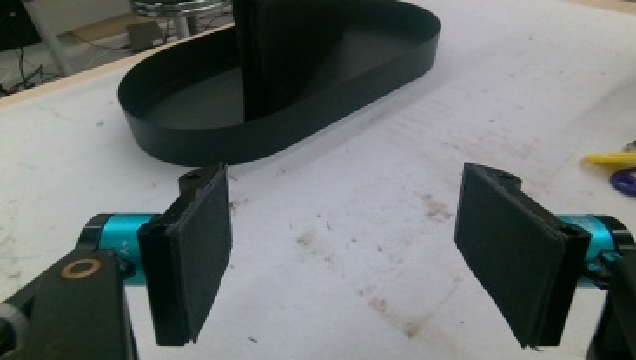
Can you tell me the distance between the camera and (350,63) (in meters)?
0.357

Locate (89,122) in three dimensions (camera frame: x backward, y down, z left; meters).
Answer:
(-0.301, -0.046, 0.185)

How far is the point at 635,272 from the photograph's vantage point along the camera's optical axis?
0.219ft

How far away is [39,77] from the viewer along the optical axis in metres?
1.696

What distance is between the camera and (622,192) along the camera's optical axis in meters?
0.217

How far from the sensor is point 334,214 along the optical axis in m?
0.213

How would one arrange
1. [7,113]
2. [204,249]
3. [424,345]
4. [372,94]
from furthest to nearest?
[7,113], [372,94], [424,345], [204,249]

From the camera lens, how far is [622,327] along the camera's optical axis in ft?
0.205

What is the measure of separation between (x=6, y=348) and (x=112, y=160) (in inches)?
8.85

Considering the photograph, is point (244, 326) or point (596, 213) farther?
point (596, 213)

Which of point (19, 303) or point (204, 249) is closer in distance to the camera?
point (19, 303)

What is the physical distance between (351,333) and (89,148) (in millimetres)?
232

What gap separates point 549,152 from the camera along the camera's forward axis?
0.810ft

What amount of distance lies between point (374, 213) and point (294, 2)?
162 millimetres

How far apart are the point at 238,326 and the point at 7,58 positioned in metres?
2.450

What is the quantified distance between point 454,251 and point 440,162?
0.071m

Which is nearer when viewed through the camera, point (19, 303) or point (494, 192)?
point (19, 303)

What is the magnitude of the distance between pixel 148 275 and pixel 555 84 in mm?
345

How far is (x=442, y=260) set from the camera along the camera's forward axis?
188 mm

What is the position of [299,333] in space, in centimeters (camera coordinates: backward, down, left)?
(-16.2, 6.6, 0.8)

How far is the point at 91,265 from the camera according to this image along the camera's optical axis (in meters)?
0.068

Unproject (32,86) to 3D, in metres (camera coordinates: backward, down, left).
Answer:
(-1.621, -0.411, 1.251)

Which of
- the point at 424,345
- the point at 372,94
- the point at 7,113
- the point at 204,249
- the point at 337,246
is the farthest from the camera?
the point at 7,113
